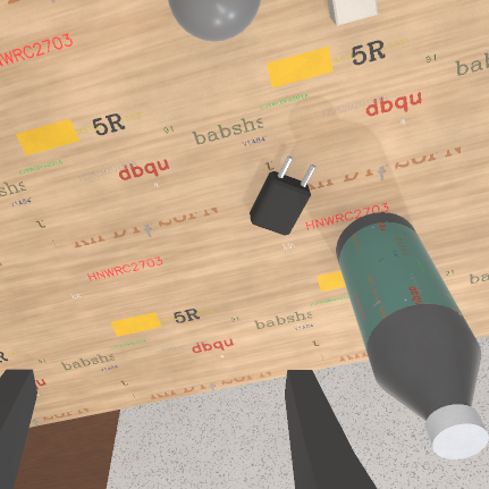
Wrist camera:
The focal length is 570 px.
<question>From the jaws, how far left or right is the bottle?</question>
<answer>134 mm right</answer>
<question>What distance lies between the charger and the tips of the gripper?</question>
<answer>302 mm</answer>
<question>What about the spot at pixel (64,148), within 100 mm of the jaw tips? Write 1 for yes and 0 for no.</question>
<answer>0</answer>
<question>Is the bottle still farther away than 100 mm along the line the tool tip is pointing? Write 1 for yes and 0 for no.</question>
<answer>1</answer>
